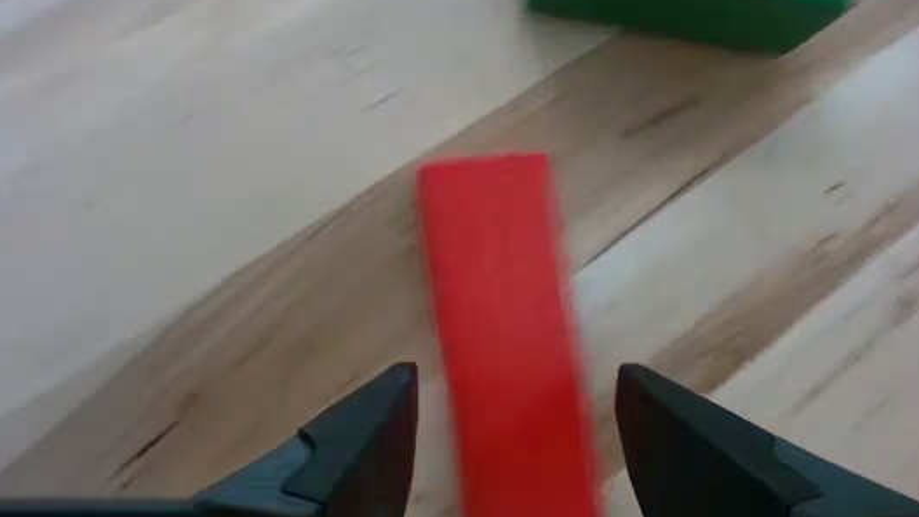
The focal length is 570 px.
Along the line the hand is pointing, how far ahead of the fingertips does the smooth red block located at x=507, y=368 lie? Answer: 0.8 centimeters
